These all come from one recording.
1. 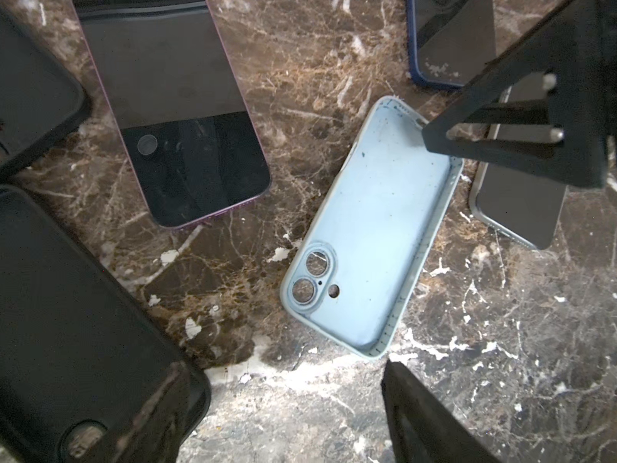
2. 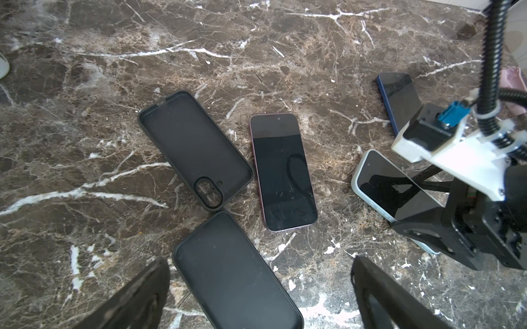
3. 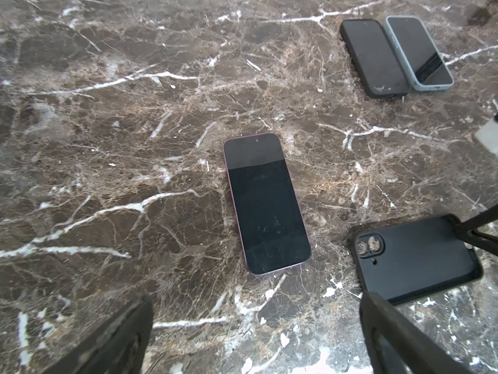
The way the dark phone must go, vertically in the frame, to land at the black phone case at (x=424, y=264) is down.
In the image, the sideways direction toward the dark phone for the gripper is right.
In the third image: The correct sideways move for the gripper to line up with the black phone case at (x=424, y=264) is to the right.
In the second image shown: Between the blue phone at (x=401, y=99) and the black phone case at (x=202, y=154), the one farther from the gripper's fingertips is the blue phone.
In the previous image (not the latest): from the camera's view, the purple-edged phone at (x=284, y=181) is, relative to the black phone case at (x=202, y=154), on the right.
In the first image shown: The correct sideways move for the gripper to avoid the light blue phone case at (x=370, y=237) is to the left.
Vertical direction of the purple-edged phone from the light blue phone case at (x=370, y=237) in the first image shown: up
